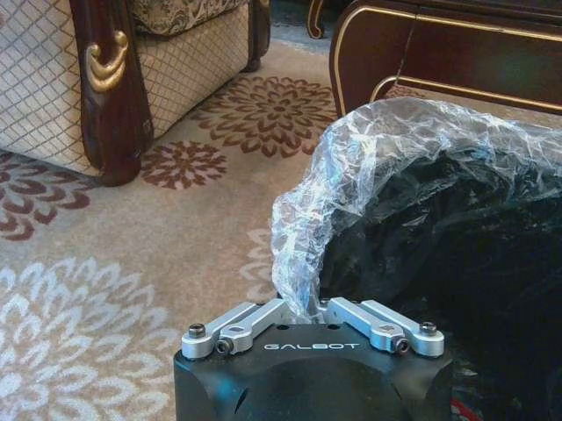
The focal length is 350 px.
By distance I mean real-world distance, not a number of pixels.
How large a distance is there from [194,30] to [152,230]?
561 mm

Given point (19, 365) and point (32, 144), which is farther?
point (32, 144)

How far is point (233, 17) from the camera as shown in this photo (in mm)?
1103

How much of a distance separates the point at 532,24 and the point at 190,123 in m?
0.86

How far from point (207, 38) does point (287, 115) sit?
13.24 inches

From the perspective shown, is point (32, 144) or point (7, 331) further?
point (32, 144)

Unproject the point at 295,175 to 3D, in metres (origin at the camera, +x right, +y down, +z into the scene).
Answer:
(0.031, -0.102, 0.903)

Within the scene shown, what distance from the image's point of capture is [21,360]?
1.656 ft

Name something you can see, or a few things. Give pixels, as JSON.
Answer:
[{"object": "liner", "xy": [302, 264]}]

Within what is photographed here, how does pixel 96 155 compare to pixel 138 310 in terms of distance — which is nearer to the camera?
pixel 138 310

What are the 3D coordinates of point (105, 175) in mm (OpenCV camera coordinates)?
(-399, -88, 772)

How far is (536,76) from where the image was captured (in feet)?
1.71

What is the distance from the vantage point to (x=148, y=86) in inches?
31.70

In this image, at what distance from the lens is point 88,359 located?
1.686 ft

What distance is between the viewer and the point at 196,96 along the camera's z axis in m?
1.03

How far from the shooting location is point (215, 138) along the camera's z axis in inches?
39.90

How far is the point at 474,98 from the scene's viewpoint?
22.42 inches
